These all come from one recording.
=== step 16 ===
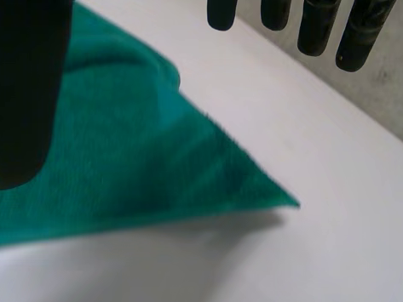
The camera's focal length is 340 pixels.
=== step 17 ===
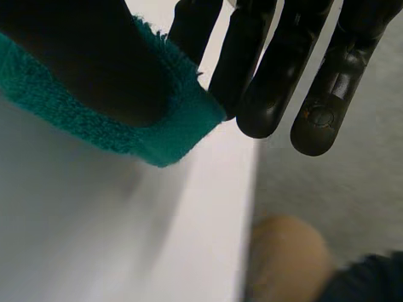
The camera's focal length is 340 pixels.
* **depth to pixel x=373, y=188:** 80 cm
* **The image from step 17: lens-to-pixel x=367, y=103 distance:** 69 cm
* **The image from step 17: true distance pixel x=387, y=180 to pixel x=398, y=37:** 34 cm
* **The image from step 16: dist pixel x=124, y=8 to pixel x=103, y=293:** 43 cm
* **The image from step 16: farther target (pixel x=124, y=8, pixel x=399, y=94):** pixel x=399, y=94
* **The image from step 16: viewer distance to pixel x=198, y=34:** 56 cm
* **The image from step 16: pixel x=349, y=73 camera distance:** 65 cm
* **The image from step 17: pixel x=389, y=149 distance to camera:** 73 cm
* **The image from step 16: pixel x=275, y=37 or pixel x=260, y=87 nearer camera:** pixel x=260, y=87
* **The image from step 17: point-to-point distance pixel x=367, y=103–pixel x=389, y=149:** 13 cm
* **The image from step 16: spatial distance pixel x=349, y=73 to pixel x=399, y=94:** 10 cm
